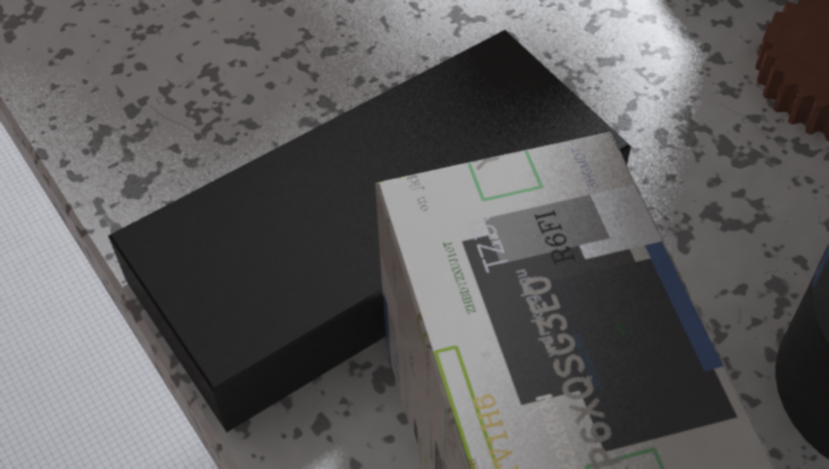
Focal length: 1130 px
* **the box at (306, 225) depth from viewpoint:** 13 inches
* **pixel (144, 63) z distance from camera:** 16 inches
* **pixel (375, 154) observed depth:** 13 inches
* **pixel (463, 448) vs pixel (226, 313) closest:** pixel (463, 448)
